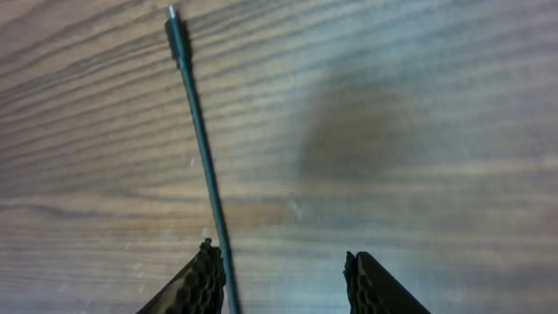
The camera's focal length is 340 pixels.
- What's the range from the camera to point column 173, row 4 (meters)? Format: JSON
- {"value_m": 0.181}
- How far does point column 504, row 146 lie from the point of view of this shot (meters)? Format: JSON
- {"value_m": 0.155}
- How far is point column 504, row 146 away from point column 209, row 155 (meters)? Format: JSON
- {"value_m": 0.152}
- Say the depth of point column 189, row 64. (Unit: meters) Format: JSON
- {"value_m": 0.185}
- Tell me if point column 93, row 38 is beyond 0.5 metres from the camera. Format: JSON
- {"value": false}
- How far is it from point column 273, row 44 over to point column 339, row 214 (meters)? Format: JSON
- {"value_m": 0.096}
